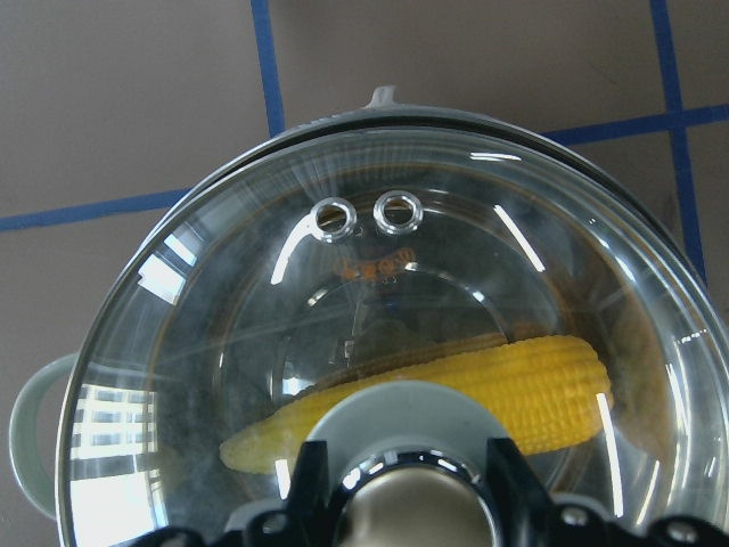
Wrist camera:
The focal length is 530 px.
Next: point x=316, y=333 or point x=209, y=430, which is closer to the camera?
Point x=209, y=430.

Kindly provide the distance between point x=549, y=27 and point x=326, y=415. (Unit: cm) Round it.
Around 28 centimetres.

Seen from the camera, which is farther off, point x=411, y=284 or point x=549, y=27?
Point x=549, y=27.

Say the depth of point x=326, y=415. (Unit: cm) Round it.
Around 15 centimetres.

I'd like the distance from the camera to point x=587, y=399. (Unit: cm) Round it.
Around 23 centimetres.

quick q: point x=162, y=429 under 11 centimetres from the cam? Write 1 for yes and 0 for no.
0

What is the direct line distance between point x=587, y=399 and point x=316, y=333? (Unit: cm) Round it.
Around 13 centimetres.

